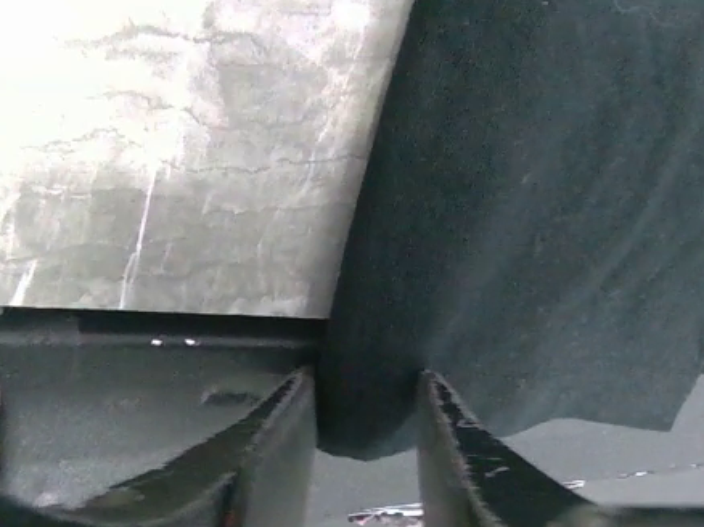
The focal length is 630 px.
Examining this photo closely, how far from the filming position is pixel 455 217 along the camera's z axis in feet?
0.428

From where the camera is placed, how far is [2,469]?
13.3 centimetres

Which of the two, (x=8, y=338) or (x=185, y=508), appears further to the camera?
(x=8, y=338)

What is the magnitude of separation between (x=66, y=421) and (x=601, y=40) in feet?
0.431

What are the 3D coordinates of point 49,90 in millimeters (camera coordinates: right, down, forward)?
(-44, -25, 96)

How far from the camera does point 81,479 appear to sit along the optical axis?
0.466ft

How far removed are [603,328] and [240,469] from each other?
124 mm

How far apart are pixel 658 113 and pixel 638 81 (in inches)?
0.45

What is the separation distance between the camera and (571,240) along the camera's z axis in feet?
0.491

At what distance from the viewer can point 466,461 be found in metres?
0.087

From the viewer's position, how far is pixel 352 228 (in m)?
0.127

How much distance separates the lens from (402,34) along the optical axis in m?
0.106

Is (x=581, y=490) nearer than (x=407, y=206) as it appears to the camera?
No

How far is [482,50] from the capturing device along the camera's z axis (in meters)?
0.112

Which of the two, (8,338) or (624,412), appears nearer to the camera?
(8,338)

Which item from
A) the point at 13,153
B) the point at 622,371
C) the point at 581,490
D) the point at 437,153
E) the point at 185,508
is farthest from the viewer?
the point at 581,490

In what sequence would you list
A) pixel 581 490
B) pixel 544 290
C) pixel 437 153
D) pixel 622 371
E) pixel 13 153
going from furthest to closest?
pixel 581 490
pixel 622 371
pixel 544 290
pixel 437 153
pixel 13 153

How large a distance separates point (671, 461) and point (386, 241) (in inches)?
7.41

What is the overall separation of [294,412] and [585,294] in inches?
3.47

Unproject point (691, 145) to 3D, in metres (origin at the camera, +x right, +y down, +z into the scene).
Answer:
(0.081, -0.028, 0.146)

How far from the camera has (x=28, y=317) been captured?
0.384ft

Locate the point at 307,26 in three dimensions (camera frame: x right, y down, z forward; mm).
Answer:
(-7, -37, 102)

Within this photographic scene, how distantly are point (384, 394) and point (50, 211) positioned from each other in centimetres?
8.4
